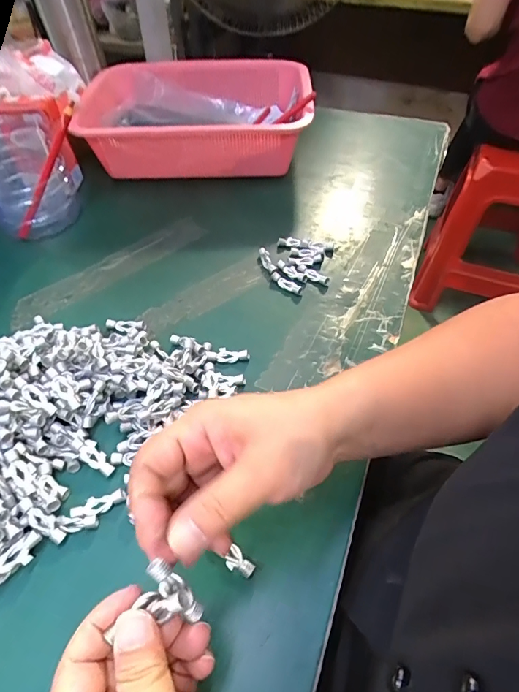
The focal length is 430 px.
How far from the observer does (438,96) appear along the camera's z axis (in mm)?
2020

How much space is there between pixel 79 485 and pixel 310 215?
1.275ft

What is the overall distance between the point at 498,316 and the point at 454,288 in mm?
1166

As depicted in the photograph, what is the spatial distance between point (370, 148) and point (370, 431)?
53.0cm

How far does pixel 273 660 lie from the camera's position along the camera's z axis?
0.247 metres

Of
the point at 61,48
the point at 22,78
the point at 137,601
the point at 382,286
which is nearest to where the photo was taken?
the point at 137,601

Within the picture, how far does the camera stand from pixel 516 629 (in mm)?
148

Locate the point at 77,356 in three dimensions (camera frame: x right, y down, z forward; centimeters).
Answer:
(-14.6, 0.9, 34.2)

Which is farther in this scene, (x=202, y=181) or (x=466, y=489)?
(x=202, y=181)

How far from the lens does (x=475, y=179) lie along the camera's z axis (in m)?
1.173

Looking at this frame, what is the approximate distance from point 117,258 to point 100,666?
1.259 ft

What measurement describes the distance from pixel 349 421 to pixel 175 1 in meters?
1.581

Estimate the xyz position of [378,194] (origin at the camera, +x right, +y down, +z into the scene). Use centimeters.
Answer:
(15.2, -19.4, 54.7)

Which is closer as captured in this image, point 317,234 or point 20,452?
point 20,452

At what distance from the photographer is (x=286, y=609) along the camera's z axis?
26.3 cm

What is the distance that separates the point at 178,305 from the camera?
42.9 cm

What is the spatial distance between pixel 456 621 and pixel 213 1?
1.183 meters

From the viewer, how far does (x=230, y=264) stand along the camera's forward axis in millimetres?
466

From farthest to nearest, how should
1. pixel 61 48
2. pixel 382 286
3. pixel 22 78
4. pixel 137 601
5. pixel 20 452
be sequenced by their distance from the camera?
pixel 61 48 → pixel 22 78 → pixel 382 286 → pixel 20 452 → pixel 137 601

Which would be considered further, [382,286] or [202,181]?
[202,181]

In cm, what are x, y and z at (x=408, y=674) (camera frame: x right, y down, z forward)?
(6.3, 13.7, 18.0)

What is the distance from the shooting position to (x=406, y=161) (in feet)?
1.958

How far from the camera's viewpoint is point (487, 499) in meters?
0.194
